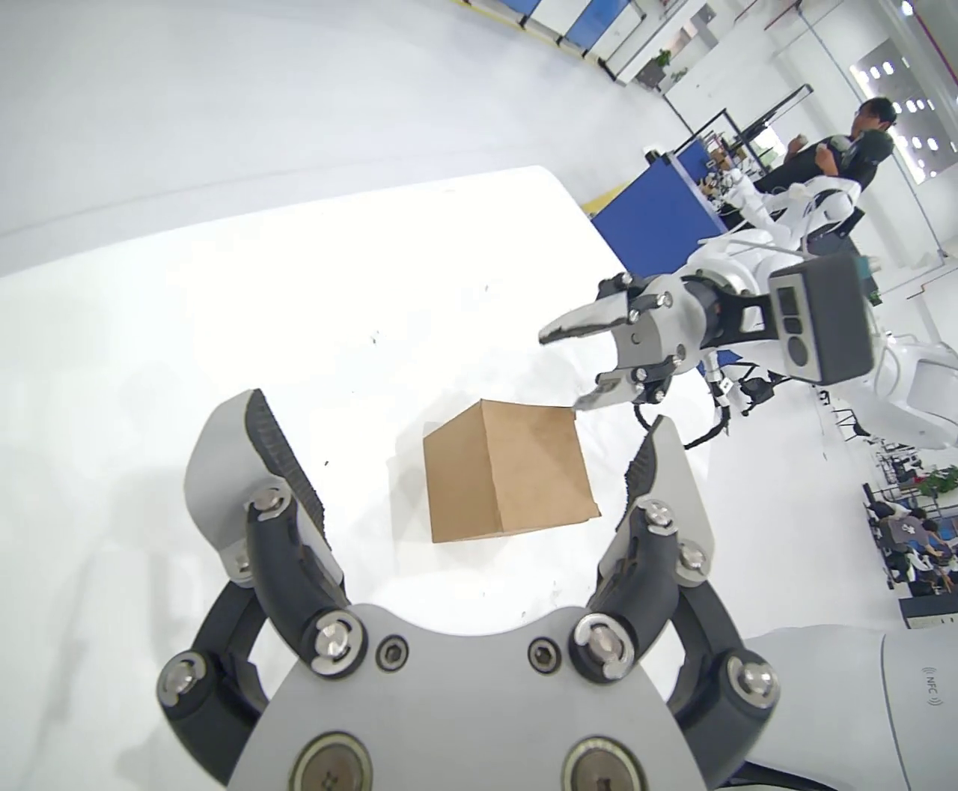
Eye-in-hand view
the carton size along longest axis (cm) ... 11.7
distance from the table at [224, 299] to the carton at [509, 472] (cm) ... 22.3
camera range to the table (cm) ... 23.9
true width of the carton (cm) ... 8.3
